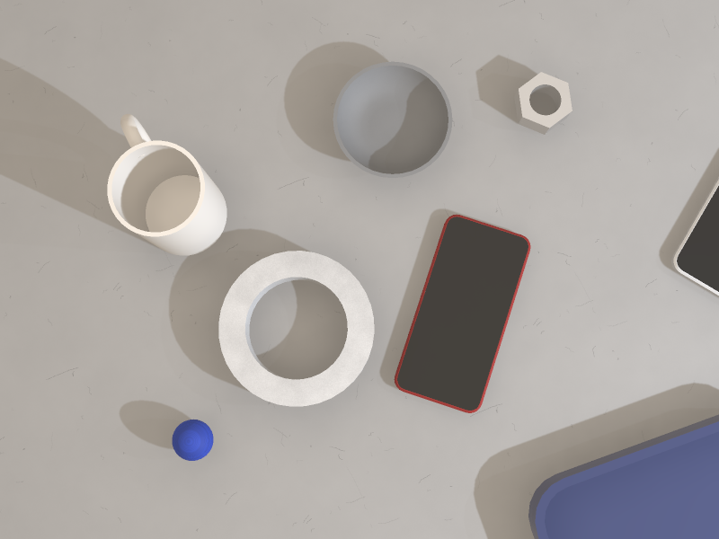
line length the spot at pixel column 422, row 161 to the ball located at column 192, row 439 = 0.270m
real distance the bowl located at column 393, row 119 to the spot at pixel column 400, row 388 = 0.208m
Euclidean distance the nut located at column 550, row 89 to the spot at pixel column 21, row 140 = 0.415m
range to the ball located at column 192, row 439 = 0.672m
camera depth of the nut located at column 550, row 89 = 0.717m
distance camera to the spot at pixel column 21, row 140 = 0.728m
d(the spot at pixel column 334, row 196, the spot at pixel column 227, row 242) = 0.090m
